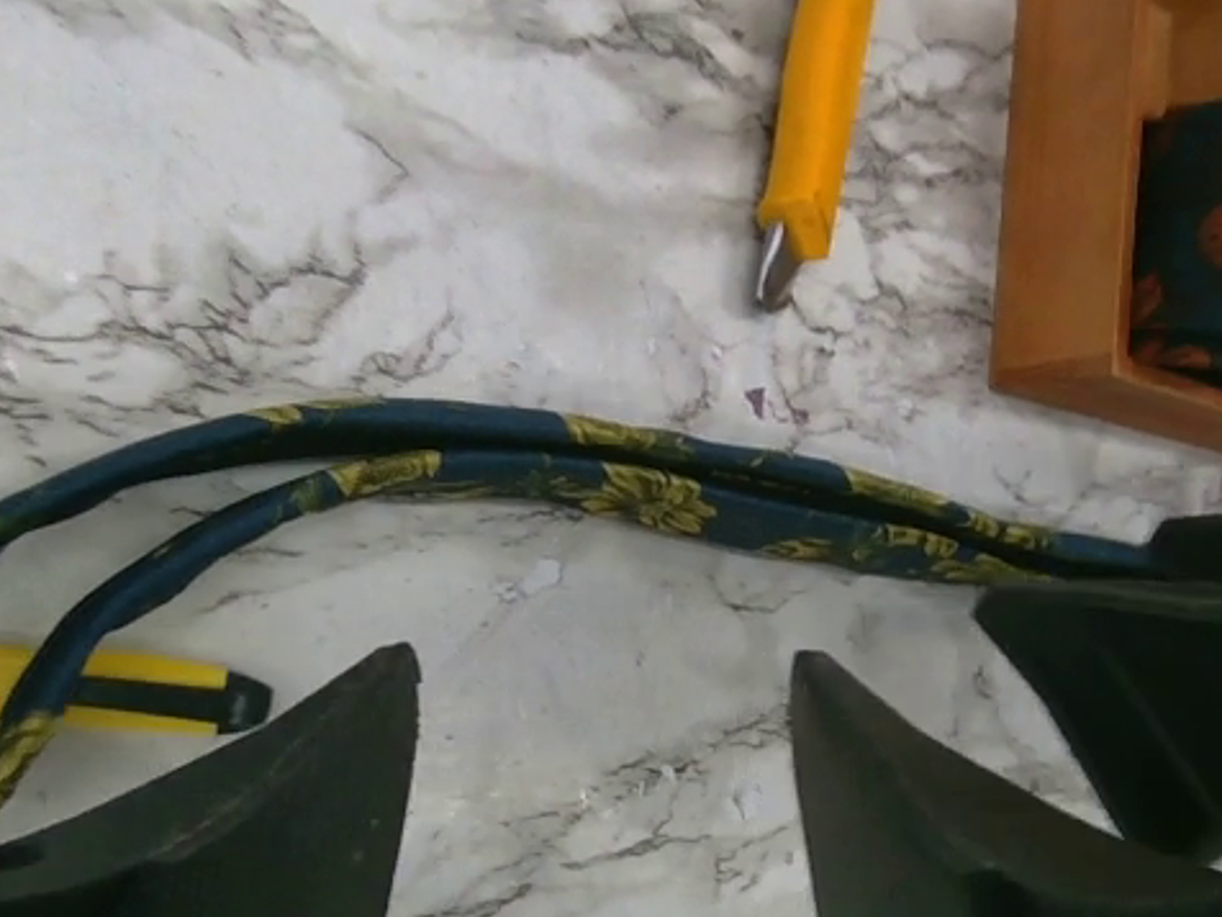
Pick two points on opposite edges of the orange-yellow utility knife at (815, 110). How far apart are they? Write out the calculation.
True size ≈ 2.5 cm
Opposite edges: (775, 104), (856, 118)
Size in pixels = sqrt((856 - 775)^2 + (118 - 104)^2) = 82 px
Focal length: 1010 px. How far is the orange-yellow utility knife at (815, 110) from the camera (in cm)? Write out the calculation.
Distance from the camera = focal length * true size / size in pixels = 1010 * 2.5 / 82 = 30.8 cm
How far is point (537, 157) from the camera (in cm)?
26.3
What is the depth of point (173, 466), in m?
0.208
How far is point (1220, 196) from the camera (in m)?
0.301
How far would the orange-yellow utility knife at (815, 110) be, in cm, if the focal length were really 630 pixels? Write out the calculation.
Distance from the camera = focal length * true size / size in pixels = 630 * 2.5 / 82 = 19.2 cm
